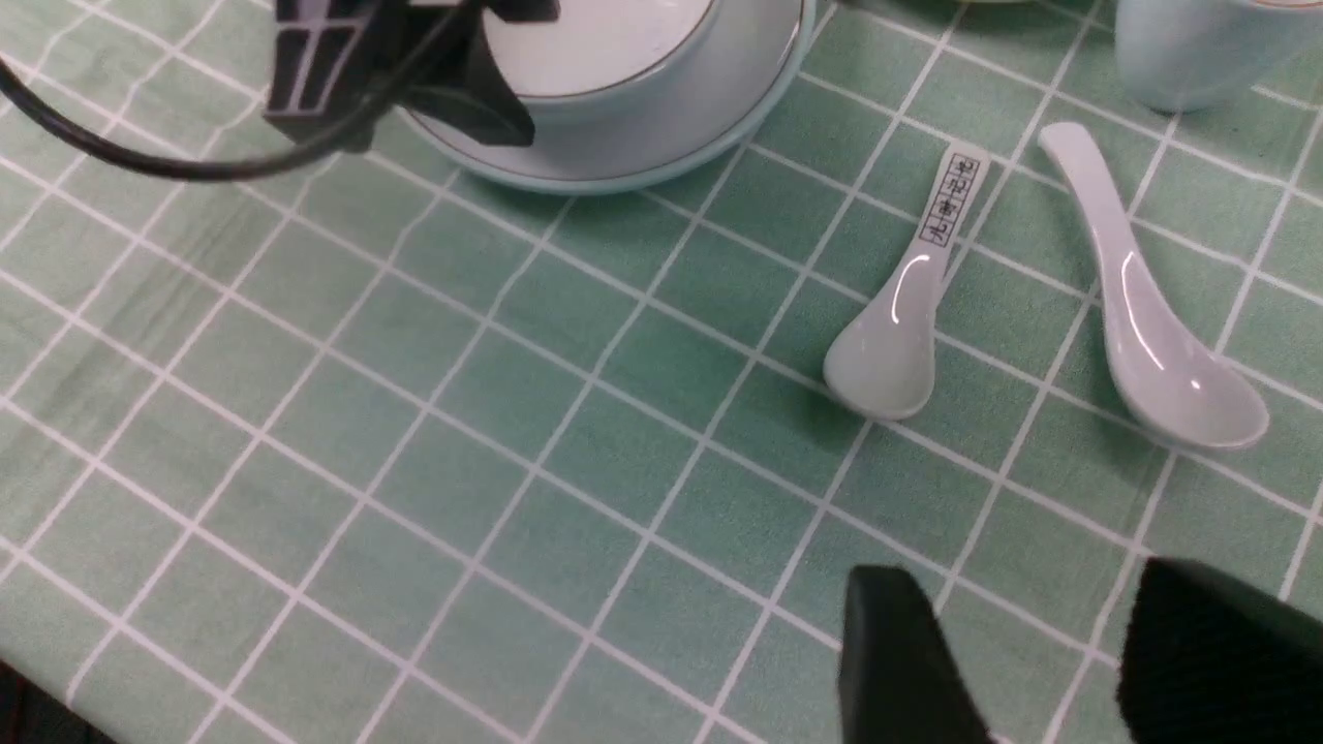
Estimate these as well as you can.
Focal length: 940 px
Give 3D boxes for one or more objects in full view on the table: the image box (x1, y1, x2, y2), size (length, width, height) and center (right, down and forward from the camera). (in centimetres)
1. white ceramic spoon: [1039, 123, 1269, 450], [13.8, 3.4, 3.2], [16.4, -3.2, 33.5] cm
2. white ceramic spoon: [824, 144, 990, 420], [12.2, 3.6, 2.5], [9.7, -3.3, 34.3] cm

